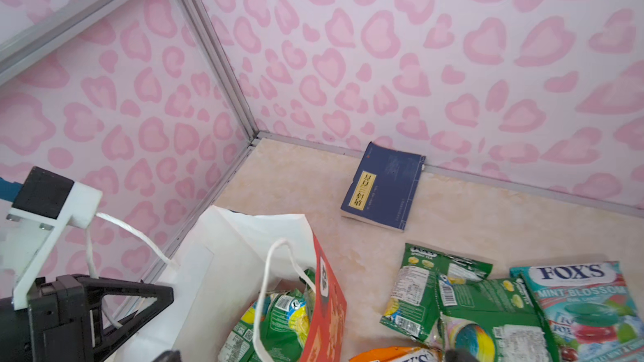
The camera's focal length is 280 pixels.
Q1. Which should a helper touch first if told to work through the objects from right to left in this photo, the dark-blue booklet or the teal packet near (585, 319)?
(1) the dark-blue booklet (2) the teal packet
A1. (2)

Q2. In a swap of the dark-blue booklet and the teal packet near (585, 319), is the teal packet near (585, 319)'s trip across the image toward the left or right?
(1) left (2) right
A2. (1)

